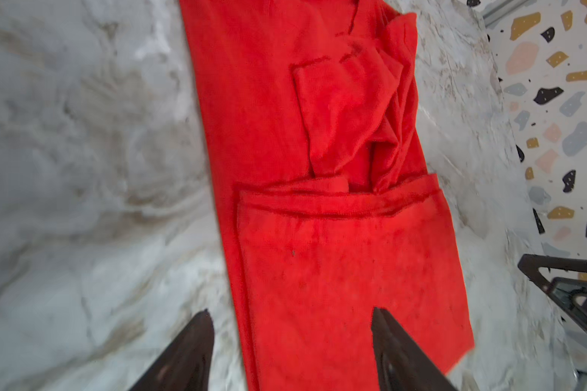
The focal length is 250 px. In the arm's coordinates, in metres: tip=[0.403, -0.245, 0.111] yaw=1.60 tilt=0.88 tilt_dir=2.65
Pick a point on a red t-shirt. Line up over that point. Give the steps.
Red t-shirt: at (337, 233)
Spot straight below the gripper: (218, 292)
Error right in the image ≈ 0.095 m
Error up in the image ≈ 0.038 m
Image right, in the arm's axes = (cos(yaw), sin(yaw)) = (cos(1.60), sin(1.60)) = (-0.029, 1.000)
Image up, in the arm's axes = (-sin(yaw), cos(yaw)) = (-1.000, -0.029)
Move = error right × image right + error up × image up = 0.095 × (-0.029, 1.000) + 0.038 × (-1.000, -0.029) = (-0.041, 0.094) m
Target = tip + move = (0.403, -0.245) + (-0.041, 0.094) = (0.362, -0.151) m
Length of the move = √((-0.041)² + 0.094²) = 0.103 m
Lined up before moving (within 0.02 m)? 0.103 ≥ 0.02, so no
